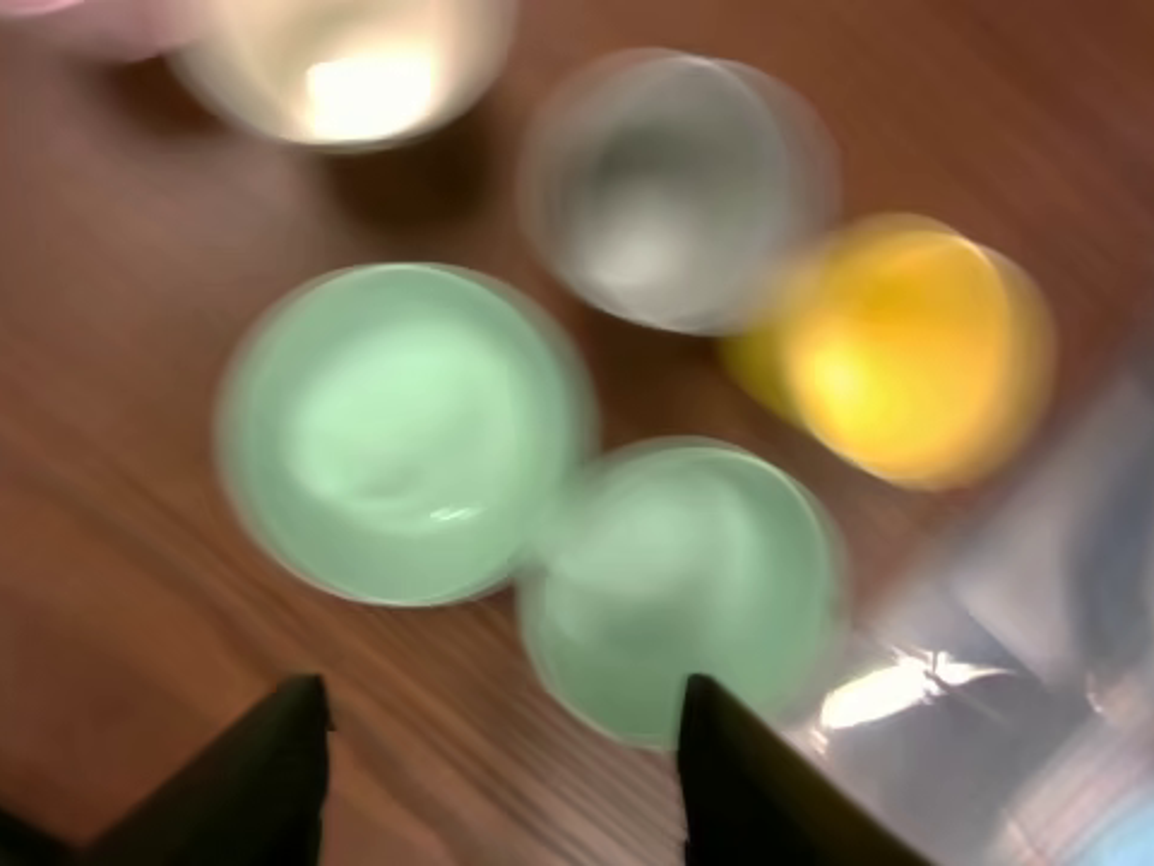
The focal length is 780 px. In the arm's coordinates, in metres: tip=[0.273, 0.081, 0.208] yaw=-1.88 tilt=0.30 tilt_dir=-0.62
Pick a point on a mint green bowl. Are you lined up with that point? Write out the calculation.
Mint green bowl: at (402, 398)
Where the gripper would land: (453, 425)
Gap right in the image ≈ -0.020 m
Gap up in the image ≈ 0.011 m
Image right, in the arm's axes = (cos(yaw), sin(yaw)) = (cos(-1.88), sin(-1.88)) = (-0.304, -0.953)
Image up, in the arm's axes = (-sin(yaw), cos(yaw)) = (0.953, -0.304)
Move = gap right × image right + gap up × image up = -0.020 × (-0.304, -0.953) + 0.011 × (0.953, -0.304) = (0.017, 0.016) m
Goal = tip + move = (0.273, 0.081) + (0.017, 0.016) = (0.290, 0.097) m
Length of the move = √(0.017² + 0.016²) = 0.023 m
Lined up (within 0.02 m)? 0.023 ≥ 0.02, so no
